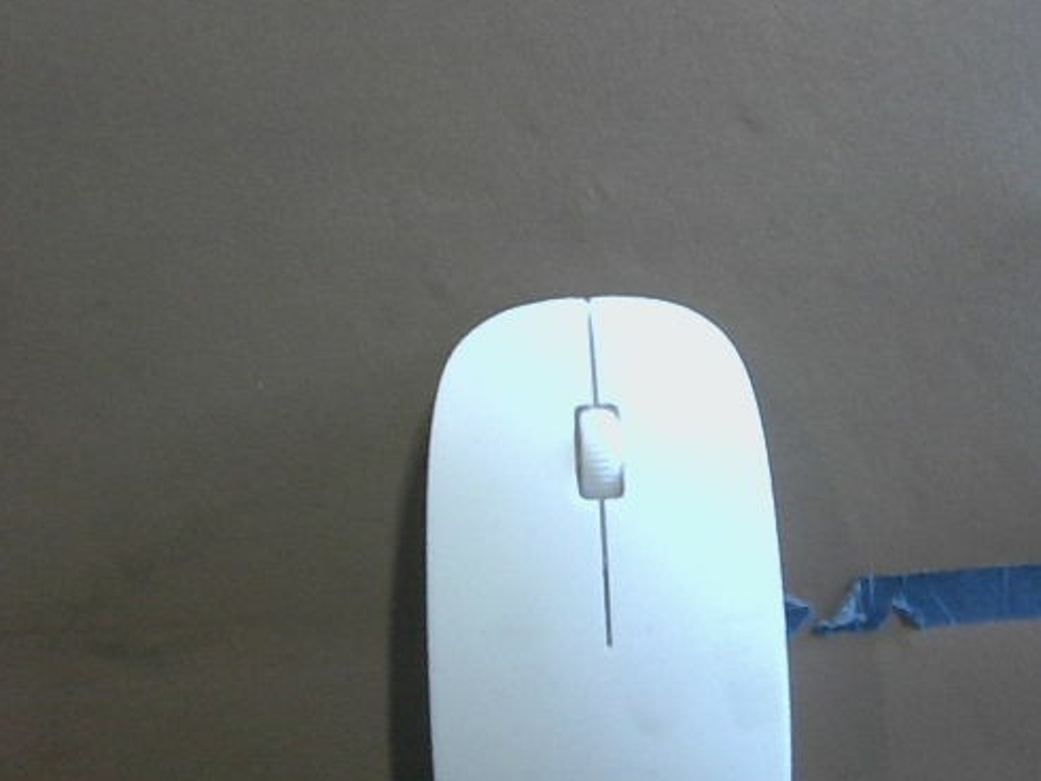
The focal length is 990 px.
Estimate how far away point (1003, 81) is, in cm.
18.8
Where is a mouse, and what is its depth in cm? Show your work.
Position in the image: (605, 627)
Edge pixels: (427, 569), (779, 563)
Apparent size = √((779 − 427)² + (569 − 563)²) = 352 px
True size ≈ 5.5 cm
Depth = focal length × true size ÷ apparent size = 990 × 5.5 ÷ 352 = 15.5 cm
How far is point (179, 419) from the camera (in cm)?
17.8
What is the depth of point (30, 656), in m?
0.173
